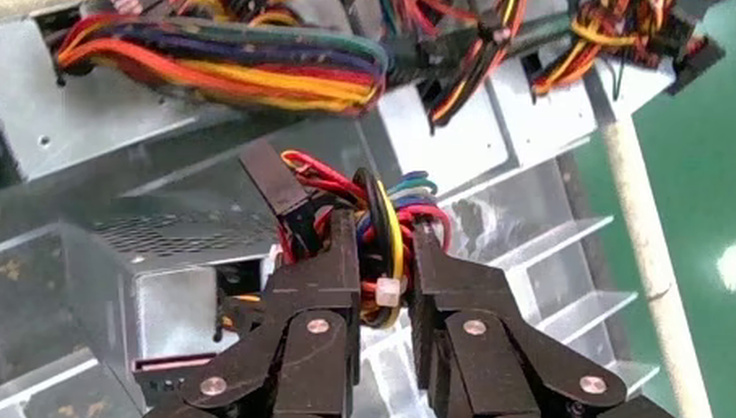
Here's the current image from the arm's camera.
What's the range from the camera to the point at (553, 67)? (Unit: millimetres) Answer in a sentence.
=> The distance between the lens and the point at (553, 67) is 443mm.
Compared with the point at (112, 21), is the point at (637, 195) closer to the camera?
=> nope
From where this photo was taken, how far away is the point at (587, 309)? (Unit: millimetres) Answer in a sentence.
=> From the viewpoint of this photo, the point at (587, 309) is 667mm away.
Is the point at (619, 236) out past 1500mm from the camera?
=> nope
